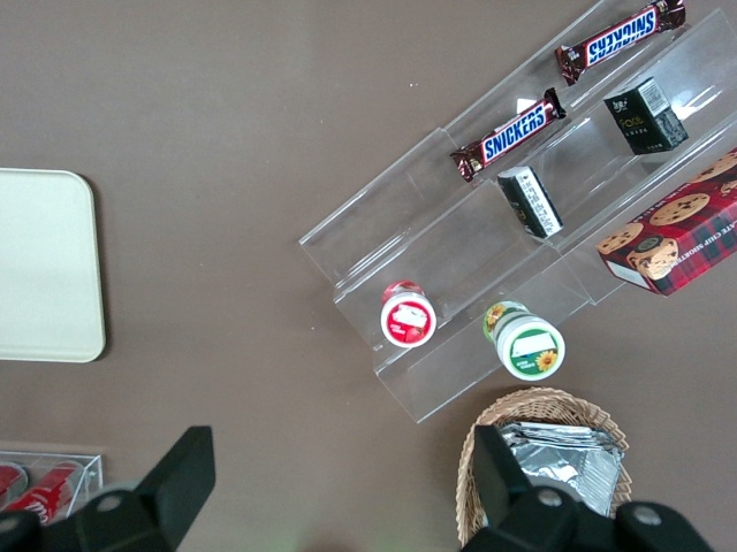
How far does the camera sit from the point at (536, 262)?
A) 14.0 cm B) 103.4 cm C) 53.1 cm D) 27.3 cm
C
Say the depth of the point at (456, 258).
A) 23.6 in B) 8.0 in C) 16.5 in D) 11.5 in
A
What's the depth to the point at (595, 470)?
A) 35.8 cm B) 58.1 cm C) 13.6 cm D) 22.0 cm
B
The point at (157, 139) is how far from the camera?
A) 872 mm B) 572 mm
B
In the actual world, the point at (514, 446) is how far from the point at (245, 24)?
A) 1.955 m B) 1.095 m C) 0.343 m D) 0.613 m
D
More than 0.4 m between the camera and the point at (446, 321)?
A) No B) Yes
B
